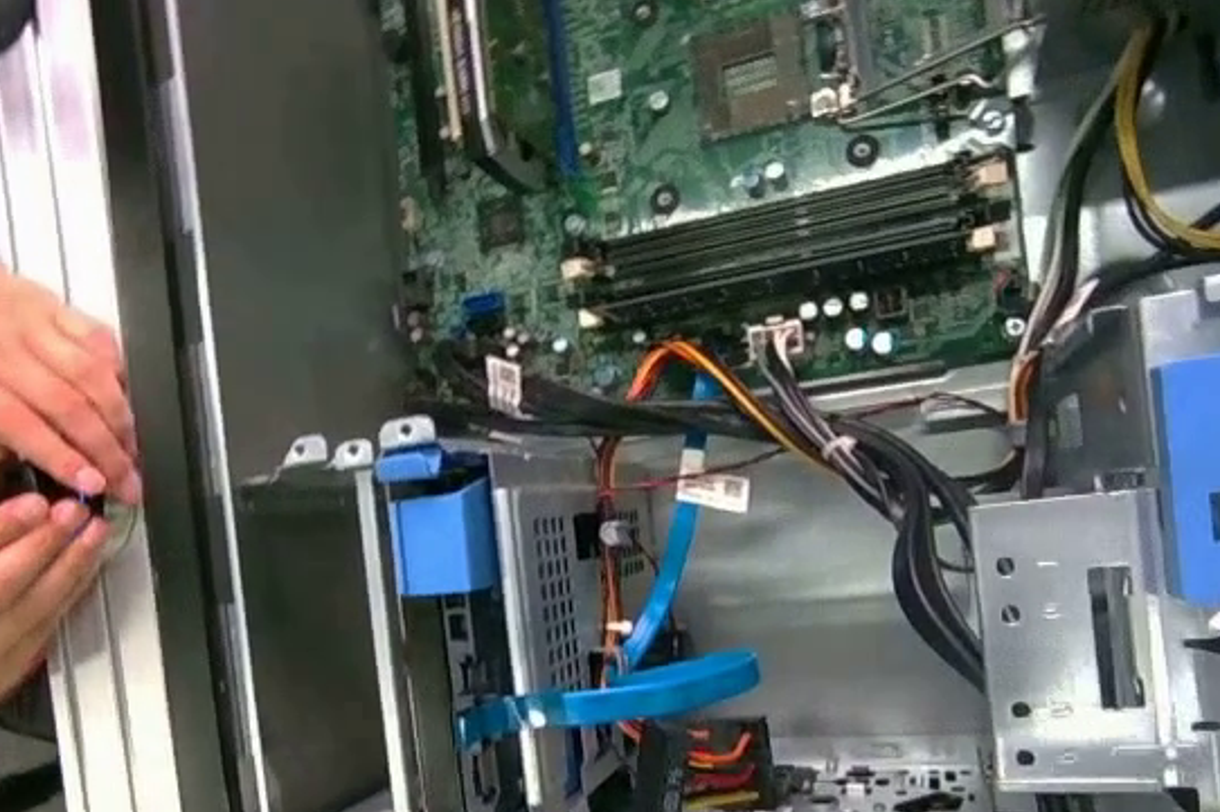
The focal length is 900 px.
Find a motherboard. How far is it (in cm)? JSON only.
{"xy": [732, 167], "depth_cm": 34.4}
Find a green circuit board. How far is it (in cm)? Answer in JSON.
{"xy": [647, 66], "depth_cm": 35.5}
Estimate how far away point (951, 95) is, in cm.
31.0
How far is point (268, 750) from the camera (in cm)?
26.8
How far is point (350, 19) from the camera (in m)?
0.376
